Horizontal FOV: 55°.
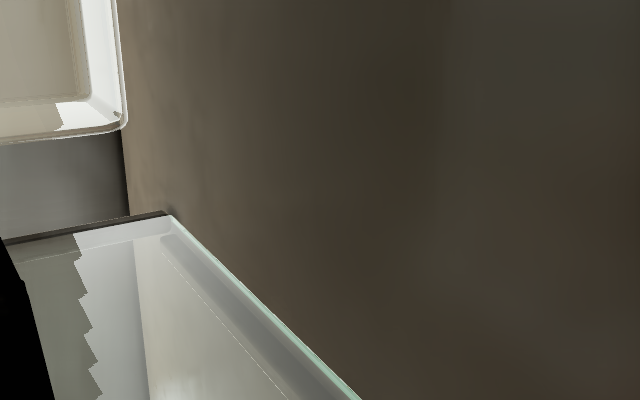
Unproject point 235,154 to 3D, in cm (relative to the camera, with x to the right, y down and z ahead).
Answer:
(-3.7, -2.0, 26.8)

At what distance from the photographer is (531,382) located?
5.52 inches

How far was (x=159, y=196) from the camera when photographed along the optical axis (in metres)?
0.387

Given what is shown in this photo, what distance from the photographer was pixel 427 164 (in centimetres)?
15.8

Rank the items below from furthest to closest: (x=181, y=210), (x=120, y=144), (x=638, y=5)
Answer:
(x=120, y=144) > (x=181, y=210) > (x=638, y=5)

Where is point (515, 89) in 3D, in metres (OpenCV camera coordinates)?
(0.041, -0.023, 0.129)

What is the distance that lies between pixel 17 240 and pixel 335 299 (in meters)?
0.201

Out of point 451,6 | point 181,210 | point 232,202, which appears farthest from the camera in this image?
point 181,210

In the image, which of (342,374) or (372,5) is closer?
(372,5)

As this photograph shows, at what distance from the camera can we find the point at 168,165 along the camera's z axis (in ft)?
1.175

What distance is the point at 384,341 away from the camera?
0.191m

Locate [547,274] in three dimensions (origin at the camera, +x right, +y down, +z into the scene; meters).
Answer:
(0.049, 0.016, 0.131)

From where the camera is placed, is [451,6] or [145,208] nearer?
[451,6]

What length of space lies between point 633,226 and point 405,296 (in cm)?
7.6

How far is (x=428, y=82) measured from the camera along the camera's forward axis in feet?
0.500

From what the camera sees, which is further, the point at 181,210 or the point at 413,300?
the point at 181,210

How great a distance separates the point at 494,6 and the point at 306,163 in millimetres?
98

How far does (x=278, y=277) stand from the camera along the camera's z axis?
0.251 m

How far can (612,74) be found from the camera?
0.361 feet

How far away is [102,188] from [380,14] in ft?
1.143

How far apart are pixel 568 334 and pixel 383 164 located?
6.9 cm

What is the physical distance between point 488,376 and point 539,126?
0.213ft

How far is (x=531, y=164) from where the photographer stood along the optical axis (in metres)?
0.129
